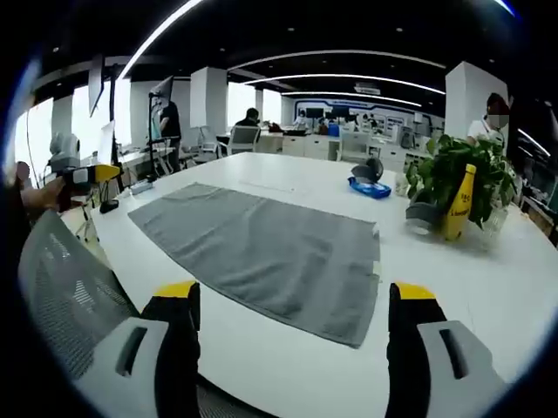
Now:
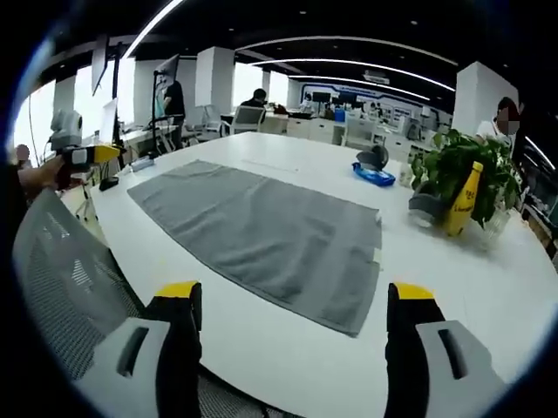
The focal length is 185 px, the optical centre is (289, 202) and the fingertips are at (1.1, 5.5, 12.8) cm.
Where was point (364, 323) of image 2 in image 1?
[366, 337]
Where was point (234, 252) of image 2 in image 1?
[233, 275]
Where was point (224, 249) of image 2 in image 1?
[223, 272]
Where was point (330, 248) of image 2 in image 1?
[328, 265]
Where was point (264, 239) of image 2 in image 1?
[262, 261]
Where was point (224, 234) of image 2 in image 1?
[223, 257]
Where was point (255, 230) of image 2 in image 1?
[254, 252]
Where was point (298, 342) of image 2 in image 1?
[301, 356]
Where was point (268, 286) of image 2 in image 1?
[270, 305]
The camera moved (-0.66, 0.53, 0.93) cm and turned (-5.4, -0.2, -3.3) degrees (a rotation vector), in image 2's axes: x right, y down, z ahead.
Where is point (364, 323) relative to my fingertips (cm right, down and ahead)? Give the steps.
Same point in image 1: (366, 337)
Lens distortion: too large to triangulate
Depth ≈ 18.9 cm
Right of the camera ≈ 9.9 cm
Down from the camera ≈ 16.0 cm
From the fingertips = (right, down, depth) − fingertips = (9.9, 16.0, 18.9) − (1.1, 5.5, 12.8) = (8.8, 10.5, 6.1) cm
Between the fingers? no
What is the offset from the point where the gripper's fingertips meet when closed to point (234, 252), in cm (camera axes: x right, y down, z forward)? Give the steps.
Same point in image 1: (233, 275)
Lens distortion: small
Corrected for the turn = (233, 275) rotated by (5.4, 0.2, 3.3) degrees = (232, 252)
Parallax in x = 232 − 234 = -2 px, too small to triangulate
Depth ≈ 28.5 cm
Right of the camera ≈ -9.1 cm
Down from the camera ≈ 8.3 cm
From the fingertips = (right, down, depth) − fingertips = (-9.1, 8.3, 28.5) − (1.1, 5.5, 12.8) = (-10.2, 2.8, 15.7) cm
Between the fingers? no
